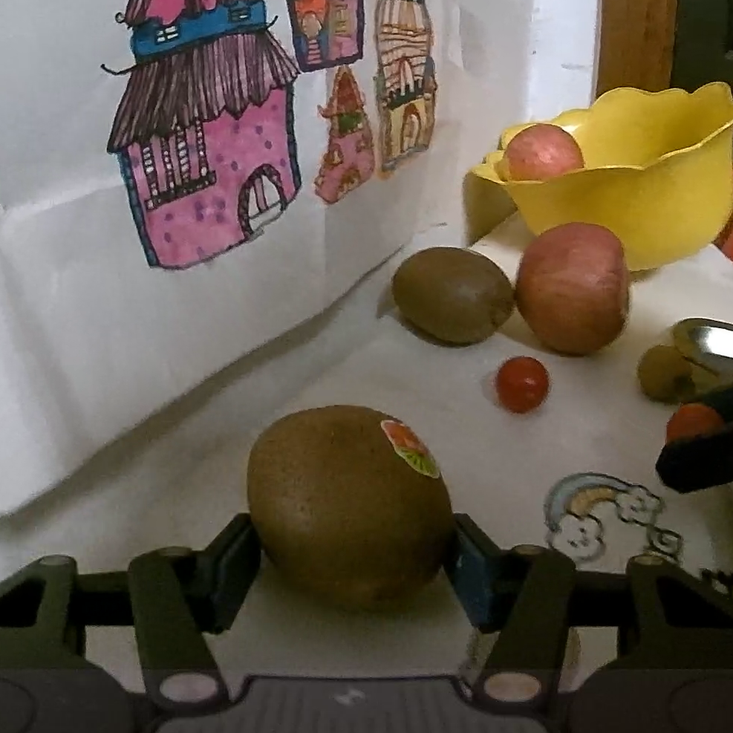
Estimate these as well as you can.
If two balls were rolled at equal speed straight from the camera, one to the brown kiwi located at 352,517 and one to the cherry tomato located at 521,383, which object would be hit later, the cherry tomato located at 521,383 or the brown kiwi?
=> the cherry tomato
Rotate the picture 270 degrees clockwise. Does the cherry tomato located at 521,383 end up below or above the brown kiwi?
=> above
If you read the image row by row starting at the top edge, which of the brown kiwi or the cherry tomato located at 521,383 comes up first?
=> the cherry tomato
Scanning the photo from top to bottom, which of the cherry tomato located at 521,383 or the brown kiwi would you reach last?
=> the brown kiwi
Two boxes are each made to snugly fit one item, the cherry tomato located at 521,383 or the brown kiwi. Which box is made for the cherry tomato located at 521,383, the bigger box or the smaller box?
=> the smaller box
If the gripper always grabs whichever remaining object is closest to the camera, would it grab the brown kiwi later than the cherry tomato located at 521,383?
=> no
